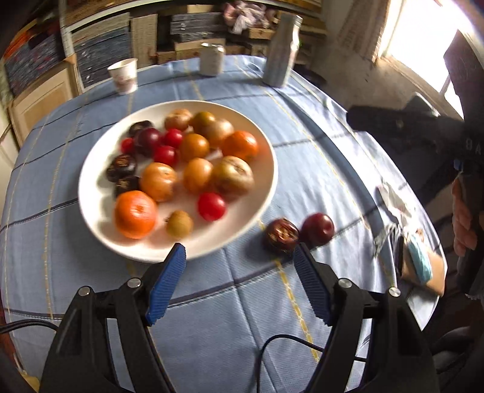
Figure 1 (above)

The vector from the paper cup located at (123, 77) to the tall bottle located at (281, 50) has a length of 0.378 metres.
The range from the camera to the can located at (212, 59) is 0.362 metres.
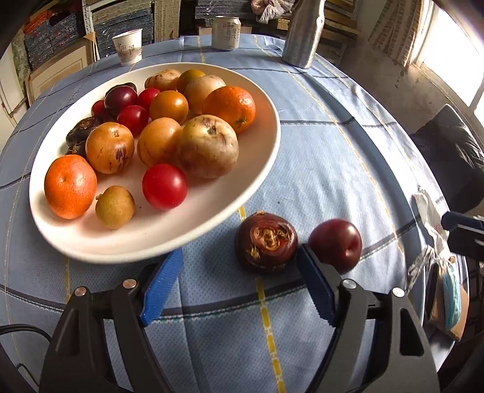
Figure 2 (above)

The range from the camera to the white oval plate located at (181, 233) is 0.094 metres.
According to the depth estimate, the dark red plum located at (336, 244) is 0.100 metres from the camera.
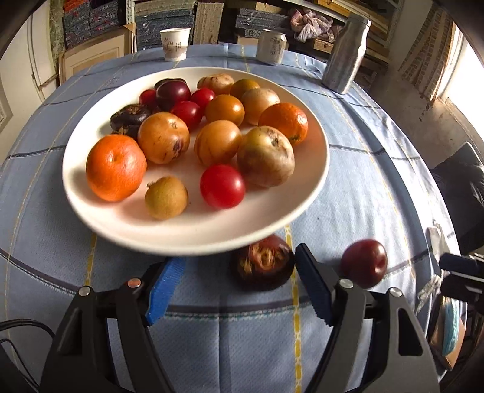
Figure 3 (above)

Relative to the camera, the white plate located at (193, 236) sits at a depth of 0.110 metres.
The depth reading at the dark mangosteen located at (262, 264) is 0.106 metres.
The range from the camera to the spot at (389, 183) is 0.192 metres.
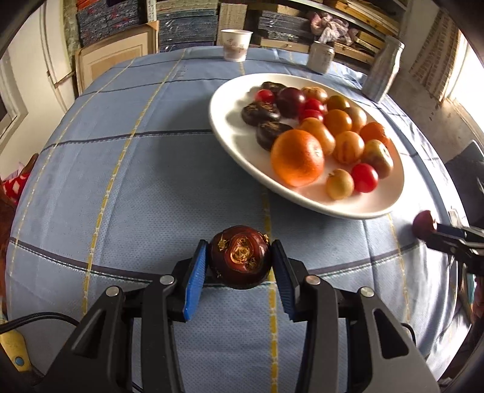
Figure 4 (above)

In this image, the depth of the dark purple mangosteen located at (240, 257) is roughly 0.104 metres.
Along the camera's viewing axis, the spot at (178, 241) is 0.140 metres out.
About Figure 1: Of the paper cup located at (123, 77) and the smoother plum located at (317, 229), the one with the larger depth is the paper cup.
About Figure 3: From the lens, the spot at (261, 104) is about 0.164 metres away.
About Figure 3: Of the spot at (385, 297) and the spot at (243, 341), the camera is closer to the spot at (385, 297).
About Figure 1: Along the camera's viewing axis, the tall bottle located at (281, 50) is 0.327 metres out.
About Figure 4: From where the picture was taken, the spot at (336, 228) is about 0.156 metres away.
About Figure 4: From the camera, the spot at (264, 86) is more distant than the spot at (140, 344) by 0.134 metres.
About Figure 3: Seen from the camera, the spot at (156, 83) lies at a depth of 0.190 metres.
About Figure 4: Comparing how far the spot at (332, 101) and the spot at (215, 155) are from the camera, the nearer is the spot at (215, 155).
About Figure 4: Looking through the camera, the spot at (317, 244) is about 0.148 metres away.
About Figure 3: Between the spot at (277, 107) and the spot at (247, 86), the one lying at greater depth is the spot at (247, 86).
